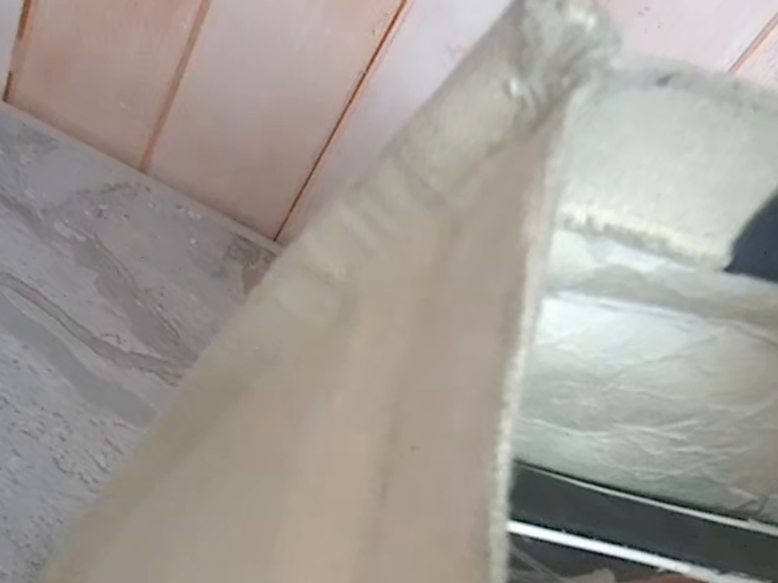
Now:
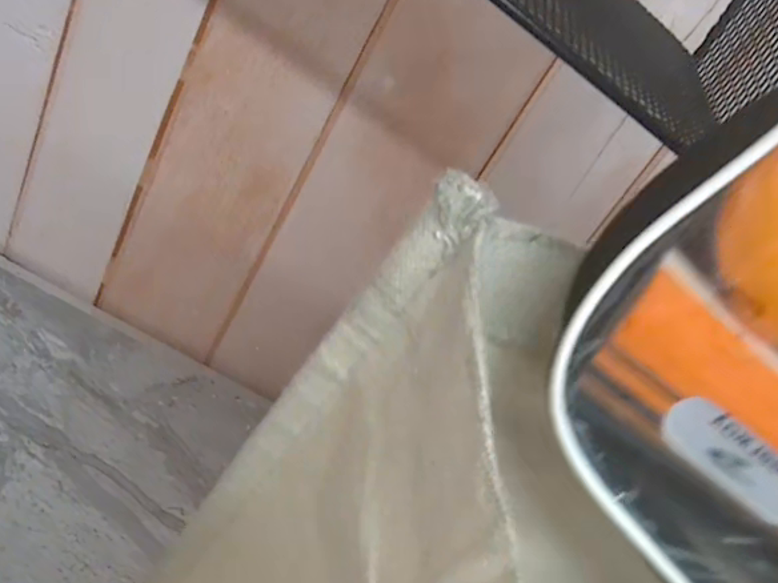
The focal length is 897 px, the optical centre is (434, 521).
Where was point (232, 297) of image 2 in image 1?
[164, 85]
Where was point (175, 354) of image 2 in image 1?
[102, 157]
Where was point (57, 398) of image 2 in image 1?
out of view
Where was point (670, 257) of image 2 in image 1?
moved
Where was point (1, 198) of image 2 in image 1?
out of view
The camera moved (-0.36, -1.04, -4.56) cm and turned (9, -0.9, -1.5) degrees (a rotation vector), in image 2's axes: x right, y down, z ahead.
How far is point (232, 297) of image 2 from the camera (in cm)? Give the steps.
Match in image 1: (164, 85)
Lens distortion: small, but non-square pixels can throw off triangulation
Depth by eye ≈ 47.5 cm
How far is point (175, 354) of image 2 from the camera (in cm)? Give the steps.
Match in image 1: (102, 157)
Lens distortion: small, but non-square pixels can throw off triangulation
Depth by eye ≈ 47.8 cm
